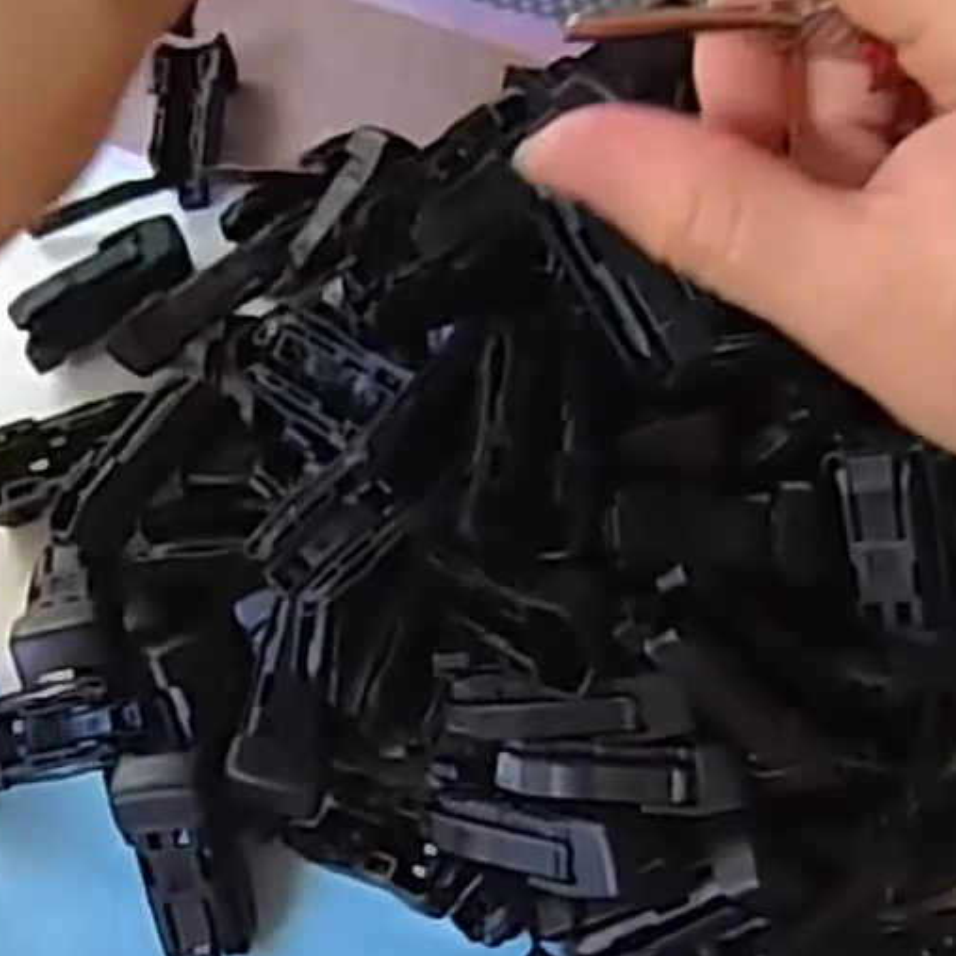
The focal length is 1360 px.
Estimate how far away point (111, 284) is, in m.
0.326
